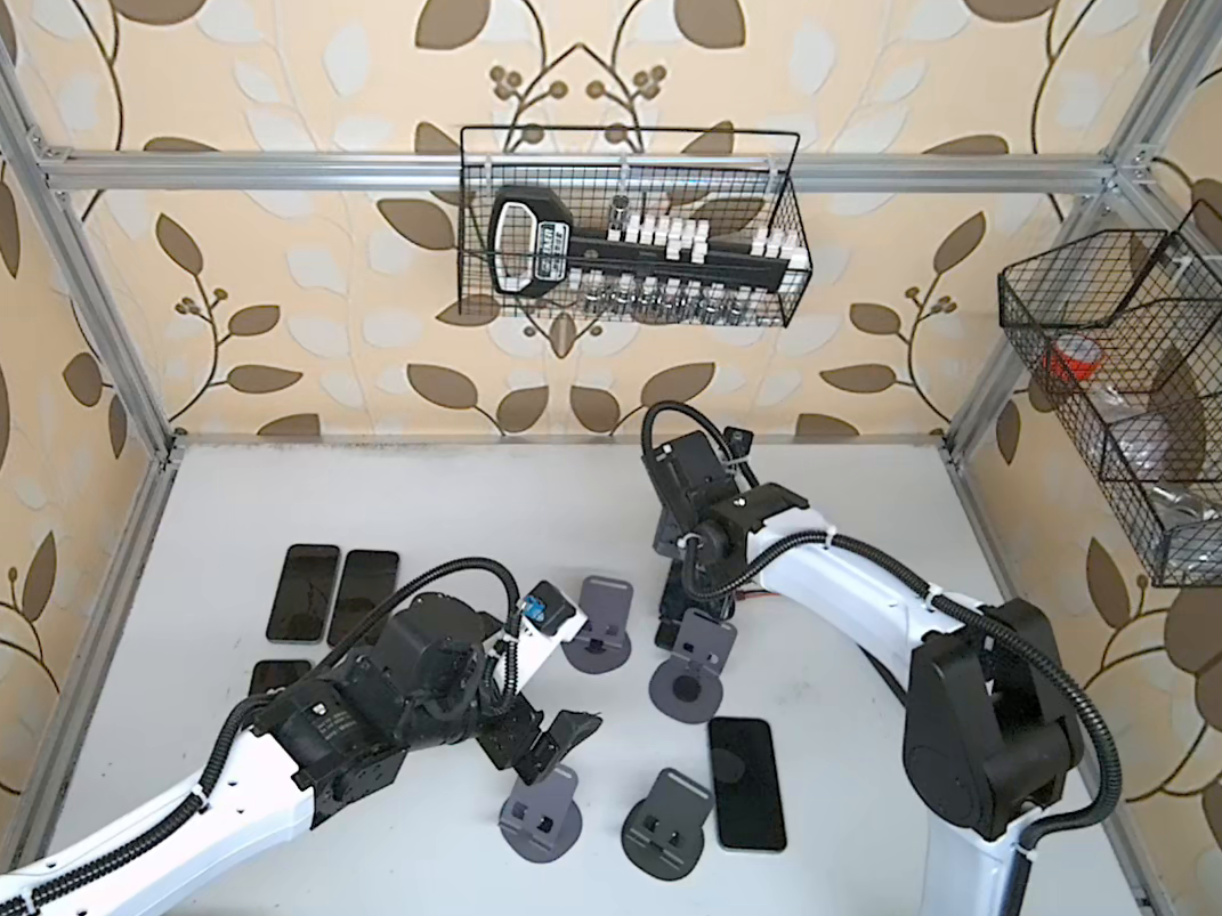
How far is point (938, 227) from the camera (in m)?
1.00
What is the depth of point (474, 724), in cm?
63.8
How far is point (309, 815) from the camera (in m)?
0.53
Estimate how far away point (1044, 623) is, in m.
0.53
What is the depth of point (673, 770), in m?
0.81
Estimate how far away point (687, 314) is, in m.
0.91
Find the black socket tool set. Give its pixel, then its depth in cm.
(536, 248), 86.2 cm
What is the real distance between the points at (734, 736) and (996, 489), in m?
0.60
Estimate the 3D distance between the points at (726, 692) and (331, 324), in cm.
68.6
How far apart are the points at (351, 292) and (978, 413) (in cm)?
88.8
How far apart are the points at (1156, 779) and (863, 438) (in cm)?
56.8
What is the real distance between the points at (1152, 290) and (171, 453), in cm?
123.3
